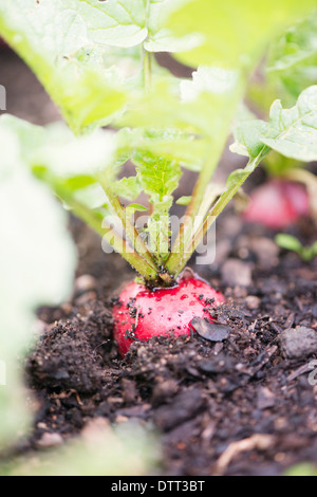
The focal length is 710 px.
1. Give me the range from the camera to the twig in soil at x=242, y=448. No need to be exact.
The camera is 16 centimeters from the twig in soil at x=242, y=448.
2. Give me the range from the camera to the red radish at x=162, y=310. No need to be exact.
The camera is 20 centimeters from the red radish at x=162, y=310.
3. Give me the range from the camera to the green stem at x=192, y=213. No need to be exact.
The camera is 19 centimeters from the green stem at x=192, y=213.
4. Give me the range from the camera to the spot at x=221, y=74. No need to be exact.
The camera is 19 centimeters from the spot at x=221, y=74.
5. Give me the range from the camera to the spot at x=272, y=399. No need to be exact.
The camera is 17 centimeters from the spot at x=272, y=399.
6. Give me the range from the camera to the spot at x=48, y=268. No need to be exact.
The camera is 15 centimeters from the spot at x=48, y=268.
